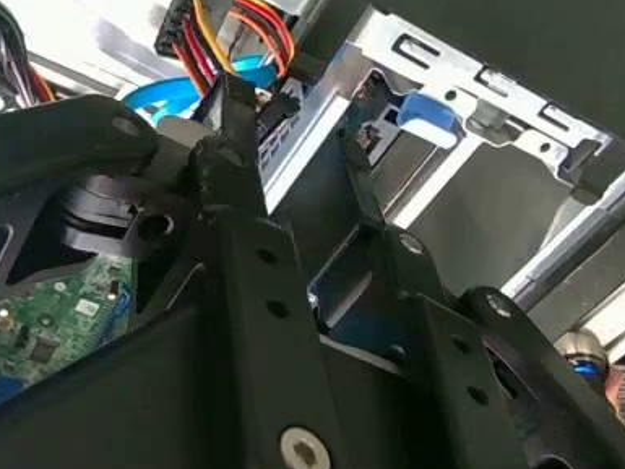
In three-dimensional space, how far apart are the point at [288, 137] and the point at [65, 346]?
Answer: 29.5 centimeters
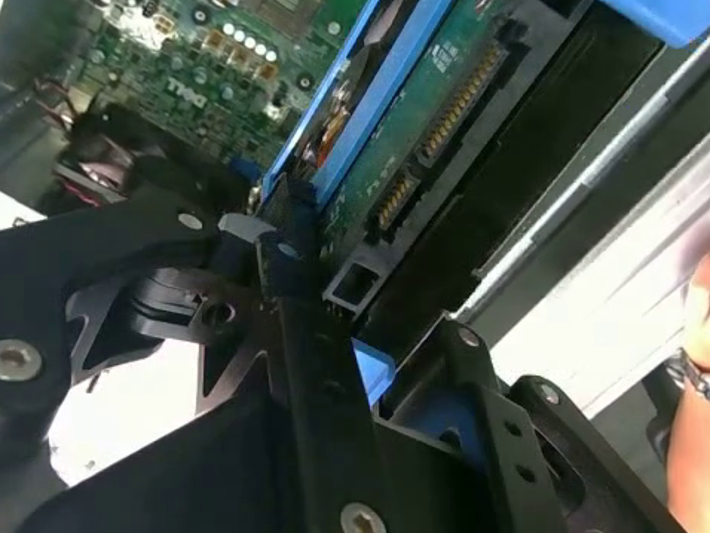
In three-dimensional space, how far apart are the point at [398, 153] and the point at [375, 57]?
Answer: 5.9 centimeters
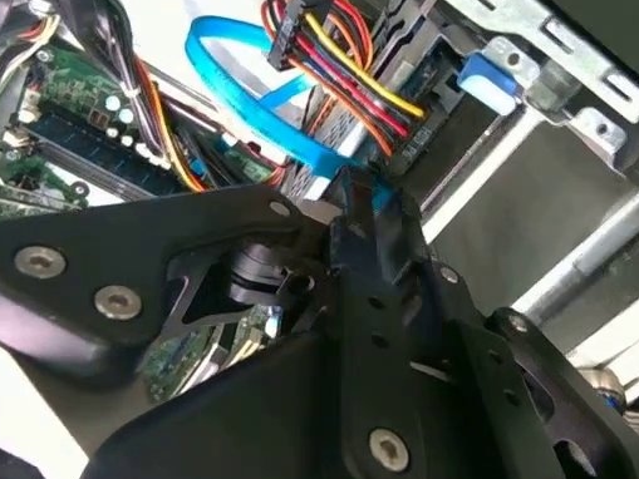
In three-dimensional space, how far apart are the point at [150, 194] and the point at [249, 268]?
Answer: 21.0 centimeters
